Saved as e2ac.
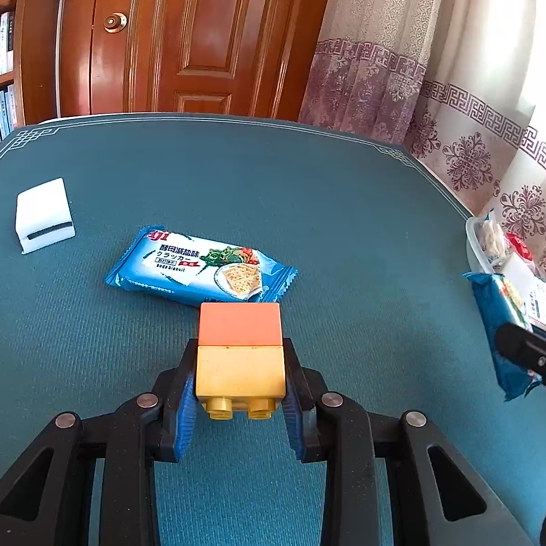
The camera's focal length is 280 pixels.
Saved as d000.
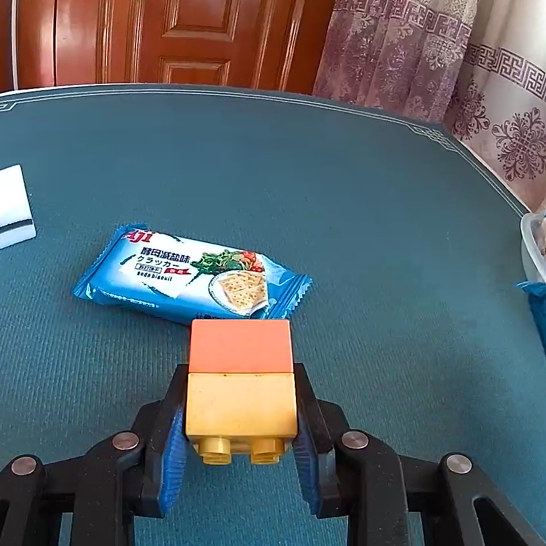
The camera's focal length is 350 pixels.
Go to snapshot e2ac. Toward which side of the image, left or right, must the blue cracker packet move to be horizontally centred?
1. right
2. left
1
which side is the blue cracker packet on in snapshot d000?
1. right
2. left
2
